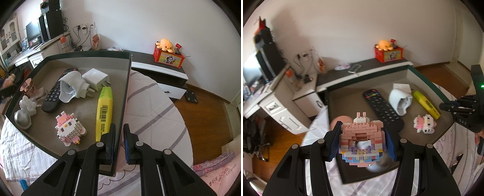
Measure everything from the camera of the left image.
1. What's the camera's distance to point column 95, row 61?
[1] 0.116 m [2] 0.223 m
2
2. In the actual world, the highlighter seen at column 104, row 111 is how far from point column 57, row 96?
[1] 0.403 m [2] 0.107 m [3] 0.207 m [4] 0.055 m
2
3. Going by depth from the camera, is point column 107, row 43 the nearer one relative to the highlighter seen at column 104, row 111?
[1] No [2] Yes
1
